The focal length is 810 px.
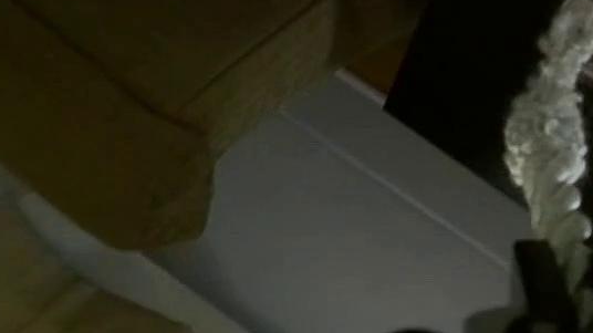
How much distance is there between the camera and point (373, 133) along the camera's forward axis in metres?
1.252

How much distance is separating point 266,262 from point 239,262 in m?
0.038

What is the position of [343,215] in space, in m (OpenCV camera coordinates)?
(0.074, 0.076, 1.254)

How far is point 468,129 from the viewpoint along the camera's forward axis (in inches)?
34.63

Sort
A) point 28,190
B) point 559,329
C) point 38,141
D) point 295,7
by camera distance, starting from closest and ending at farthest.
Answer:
point 559,329
point 295,7
point 38,141
point 28,190

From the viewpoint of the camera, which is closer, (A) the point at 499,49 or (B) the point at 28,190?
(A) the point at 499,49

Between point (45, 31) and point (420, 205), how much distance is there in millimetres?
583

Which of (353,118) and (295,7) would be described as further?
(353,118)

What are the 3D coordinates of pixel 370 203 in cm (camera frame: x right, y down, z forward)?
(11.7, 5.7, 126.8)

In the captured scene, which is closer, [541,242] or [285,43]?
[541,242]

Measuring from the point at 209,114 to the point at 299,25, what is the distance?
14.5 centimetres

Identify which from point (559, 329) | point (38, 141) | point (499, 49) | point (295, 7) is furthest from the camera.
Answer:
point (38, 141)

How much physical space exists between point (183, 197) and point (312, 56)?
0.235m

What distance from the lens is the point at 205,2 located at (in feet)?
3.103

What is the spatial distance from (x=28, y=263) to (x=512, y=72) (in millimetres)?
645

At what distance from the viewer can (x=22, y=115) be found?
1057 mm

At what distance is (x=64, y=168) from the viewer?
105.5 centimetres

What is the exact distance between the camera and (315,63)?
1046 millimetres

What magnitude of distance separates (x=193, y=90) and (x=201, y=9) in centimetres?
9.1

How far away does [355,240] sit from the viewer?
123.2 centimetres

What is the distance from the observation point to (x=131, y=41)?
0.962 metres

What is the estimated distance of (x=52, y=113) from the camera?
3.385 feet

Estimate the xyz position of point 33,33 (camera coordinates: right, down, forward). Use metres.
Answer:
(-0.298, -0.152, 1.006)
